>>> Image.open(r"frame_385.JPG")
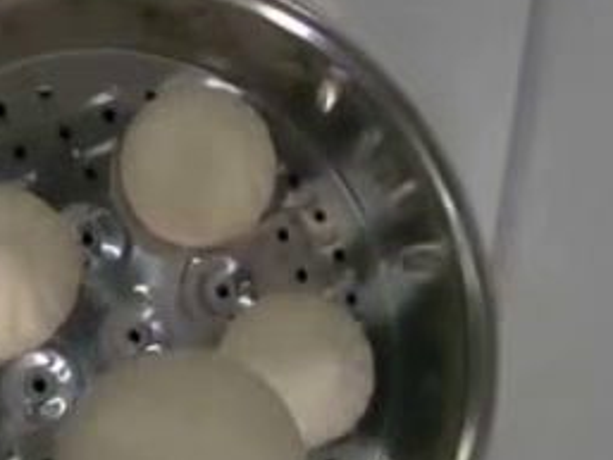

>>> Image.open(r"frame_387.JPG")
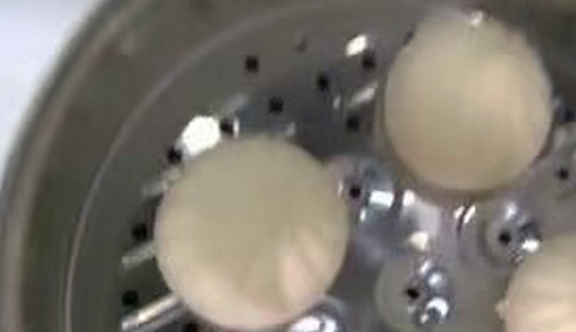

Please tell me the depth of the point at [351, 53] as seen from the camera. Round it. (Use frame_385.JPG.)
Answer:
roughly 36 cm
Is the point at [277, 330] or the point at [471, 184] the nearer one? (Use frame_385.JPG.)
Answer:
the point at [277, 330]
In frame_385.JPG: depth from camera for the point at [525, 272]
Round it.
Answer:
roughly 62 cm
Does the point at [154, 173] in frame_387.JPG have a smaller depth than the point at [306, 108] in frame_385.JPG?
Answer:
yes
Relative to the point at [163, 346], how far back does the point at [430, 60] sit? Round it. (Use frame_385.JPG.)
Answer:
roughly 30 cm
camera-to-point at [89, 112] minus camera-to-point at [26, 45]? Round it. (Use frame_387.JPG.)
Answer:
roughly -22 cm
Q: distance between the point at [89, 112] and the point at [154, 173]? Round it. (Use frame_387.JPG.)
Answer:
roughly 5 cm
